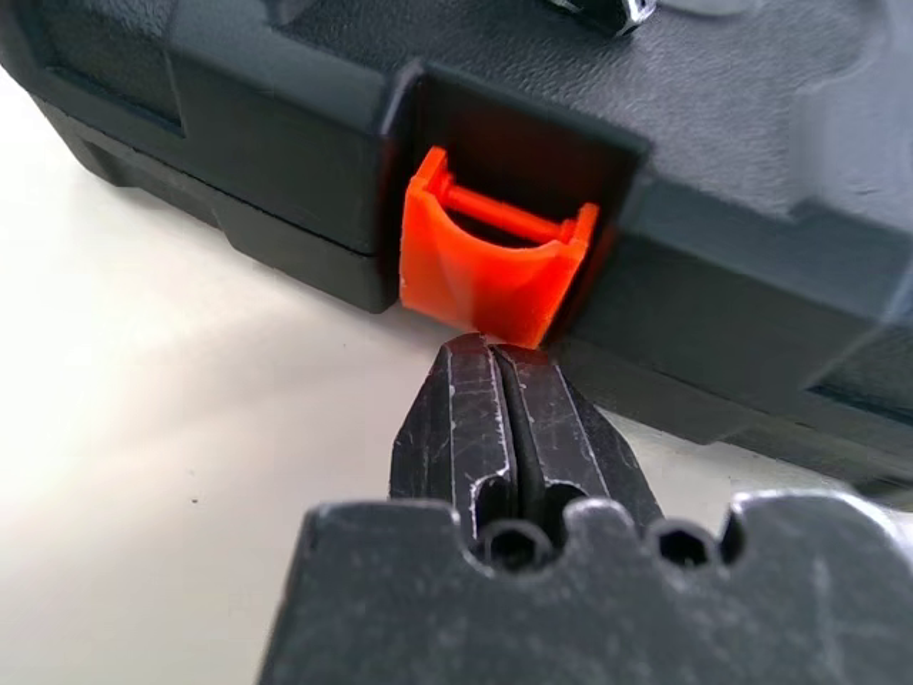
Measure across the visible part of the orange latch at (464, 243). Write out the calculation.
True span ≈ 2.6 cm
Edges: (403, 221), (571, 282)
Span in pixels = sqrt((571 - 403)^2 + (282 - 221)^2) = 179 px
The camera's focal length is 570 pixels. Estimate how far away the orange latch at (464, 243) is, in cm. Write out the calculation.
Distance from the camera = focal length * true span / span in pixels = 570 * 2.6 / 179 = 8.3 cm
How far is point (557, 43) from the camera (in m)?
0.09
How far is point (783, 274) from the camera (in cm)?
7.3
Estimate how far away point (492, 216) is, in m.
0.09
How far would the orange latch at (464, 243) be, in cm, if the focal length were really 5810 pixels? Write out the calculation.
Distance from the camera = focal length * true span / span in pixels = 5810 * 2.6 / 179 = 84.4 cm
